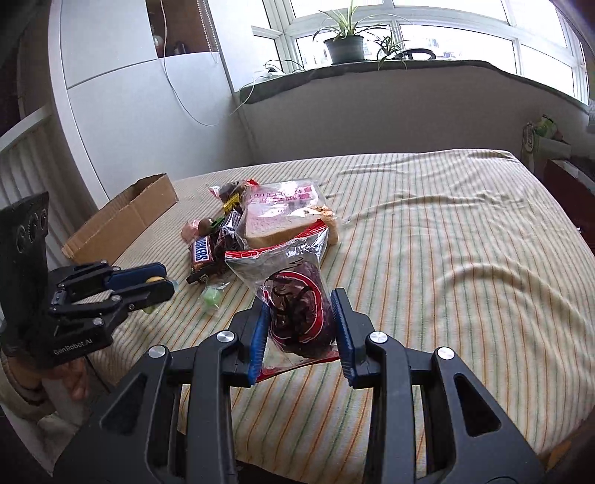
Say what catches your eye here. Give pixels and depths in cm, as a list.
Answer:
- red dried-fruit packet (297, 312): 8.8 cm
- cardboard box (122, 219): 30.0 cm

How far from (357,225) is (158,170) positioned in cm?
56.5

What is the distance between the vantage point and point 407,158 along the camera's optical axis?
316 mm

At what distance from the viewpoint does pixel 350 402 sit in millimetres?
98

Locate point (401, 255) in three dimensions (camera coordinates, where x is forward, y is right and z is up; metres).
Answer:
(0.174, 0.084, -0.016)

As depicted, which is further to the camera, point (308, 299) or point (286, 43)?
point (286, 43)

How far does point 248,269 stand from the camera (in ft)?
0.33

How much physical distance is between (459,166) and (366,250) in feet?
0.74

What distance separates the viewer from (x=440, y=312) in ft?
0.41

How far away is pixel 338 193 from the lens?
0.28 m

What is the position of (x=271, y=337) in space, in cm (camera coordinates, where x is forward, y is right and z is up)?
(9.2, -1.2, -4.4)

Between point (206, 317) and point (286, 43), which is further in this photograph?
point (286, 43)

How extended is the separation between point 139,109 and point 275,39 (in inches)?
45.43

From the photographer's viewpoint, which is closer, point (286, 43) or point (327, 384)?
point (327, 384)

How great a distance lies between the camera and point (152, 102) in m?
0.46

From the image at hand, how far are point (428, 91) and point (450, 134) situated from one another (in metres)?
0.16

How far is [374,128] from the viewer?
2.197 ft

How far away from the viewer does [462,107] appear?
504mm
